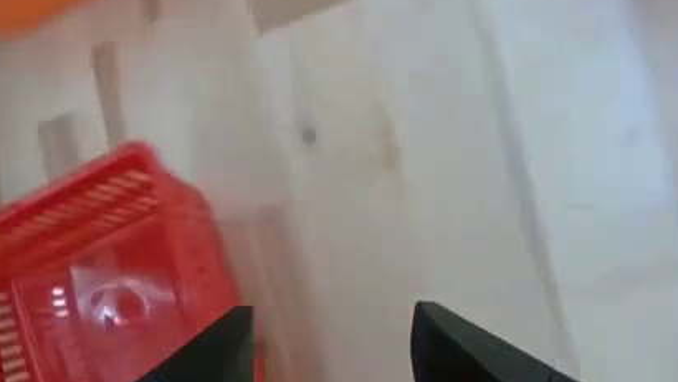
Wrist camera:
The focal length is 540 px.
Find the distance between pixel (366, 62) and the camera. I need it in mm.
The depth is 237 mm.

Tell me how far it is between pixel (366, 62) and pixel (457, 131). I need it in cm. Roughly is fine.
It's about 5 cm.

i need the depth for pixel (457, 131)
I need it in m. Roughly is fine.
0.22 m from the camera.

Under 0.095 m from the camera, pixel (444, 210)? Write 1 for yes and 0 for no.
0

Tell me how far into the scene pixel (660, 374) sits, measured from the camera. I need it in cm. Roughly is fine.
20 cm or so.

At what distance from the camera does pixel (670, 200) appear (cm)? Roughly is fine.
20 cm.

